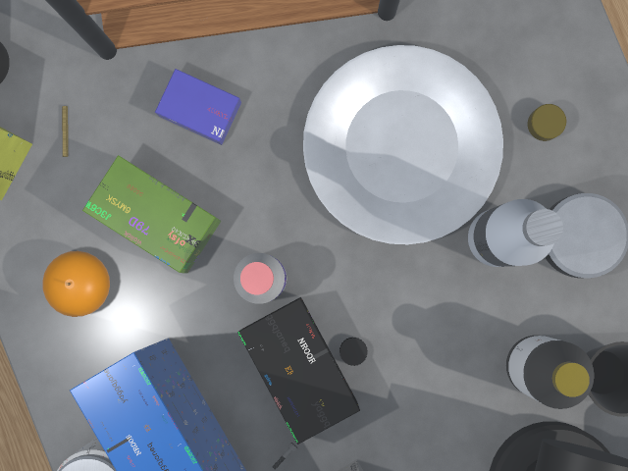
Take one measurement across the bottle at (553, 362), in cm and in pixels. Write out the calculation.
True size ≈ 6.0 cm
Edge pixels: (535, 400), (564, 342)
Apparent size = √((564 - 535)² + (400 - 342)²) = 65 px
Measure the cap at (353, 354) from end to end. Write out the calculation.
True size ≈ 2.8 cm
Edge pixels: (349, 337), (356, 364)
Apparent size = √((356 - 349)² + (364 - 337)²) = 28 px
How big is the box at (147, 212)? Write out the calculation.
True size ≈ 11.8 cm
Edge pixels: (100, 182), (202, 248)
Apparent size = √((202 - 100)² + (248 - 182)²) = 121 px
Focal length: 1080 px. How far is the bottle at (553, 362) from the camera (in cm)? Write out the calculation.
Depth = focal length · true size / apparent size = 1080 · 6.0 / 65 = 99.7 cm
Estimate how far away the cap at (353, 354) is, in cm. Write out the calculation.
Depth = focal length · true size / apparent size = 1080 · 2.8 / 28 = 108.0 cm
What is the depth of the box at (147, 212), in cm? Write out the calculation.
Depth = focal length · true size / apparent size = 1080 · 11.8 / 121 = 105.3 cm
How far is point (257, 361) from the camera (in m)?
1.02
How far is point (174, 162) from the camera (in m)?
1.11
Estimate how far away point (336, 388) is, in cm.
102.4
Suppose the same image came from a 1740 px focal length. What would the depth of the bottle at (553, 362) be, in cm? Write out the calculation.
Depth = focal length · true size / apparent size = 1740 · 6.0 / 65 = 160.6 cm
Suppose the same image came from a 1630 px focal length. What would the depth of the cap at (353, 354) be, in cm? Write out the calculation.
Depth = focal length · true size / apparent size = 1630 · 2.8 / 28 = 163.0 cm
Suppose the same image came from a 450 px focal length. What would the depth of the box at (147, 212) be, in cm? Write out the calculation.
Depth = focal length · true size / apparent size = 450 · 11.8 / 121 = 43.9 cm
